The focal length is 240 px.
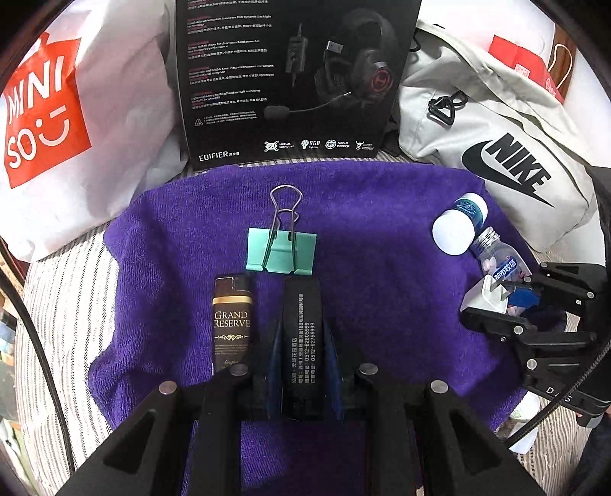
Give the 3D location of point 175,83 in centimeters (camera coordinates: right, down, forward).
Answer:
(-10.3, -14.7, 12.6)

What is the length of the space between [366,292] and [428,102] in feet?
0.750

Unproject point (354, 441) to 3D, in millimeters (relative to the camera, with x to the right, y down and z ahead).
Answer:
(28, 93, 96)

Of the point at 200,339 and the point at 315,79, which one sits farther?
the point at 315,79

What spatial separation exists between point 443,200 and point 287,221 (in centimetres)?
16.6

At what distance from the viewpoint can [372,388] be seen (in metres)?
0.069

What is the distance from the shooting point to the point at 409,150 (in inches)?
9.65

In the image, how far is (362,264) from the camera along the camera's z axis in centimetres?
15.9

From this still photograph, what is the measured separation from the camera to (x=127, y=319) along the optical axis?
3.53 inches

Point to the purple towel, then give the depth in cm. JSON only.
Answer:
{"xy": [381, 248], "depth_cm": 16.9}

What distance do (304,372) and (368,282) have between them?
0.247 feet

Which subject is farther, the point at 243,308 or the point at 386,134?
the point at 386,134

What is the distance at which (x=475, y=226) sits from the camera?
15.6cm

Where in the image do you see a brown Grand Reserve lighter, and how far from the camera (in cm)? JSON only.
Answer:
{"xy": [231, 318], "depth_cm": 12.0}

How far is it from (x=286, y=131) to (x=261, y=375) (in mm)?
208

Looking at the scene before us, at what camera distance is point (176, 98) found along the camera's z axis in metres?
0.140

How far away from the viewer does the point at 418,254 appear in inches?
6.70

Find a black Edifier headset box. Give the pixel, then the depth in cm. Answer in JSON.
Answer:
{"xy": [290, 76], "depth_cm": 15.2}

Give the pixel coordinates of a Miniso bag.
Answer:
[50,114]

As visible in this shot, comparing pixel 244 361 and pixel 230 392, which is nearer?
pixel 230 392

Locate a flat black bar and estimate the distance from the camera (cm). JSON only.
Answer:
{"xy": [302, 324], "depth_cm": 11.9}

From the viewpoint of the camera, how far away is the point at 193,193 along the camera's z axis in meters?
0.145

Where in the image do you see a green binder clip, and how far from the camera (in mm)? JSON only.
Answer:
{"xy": [282, 250], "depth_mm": 141}
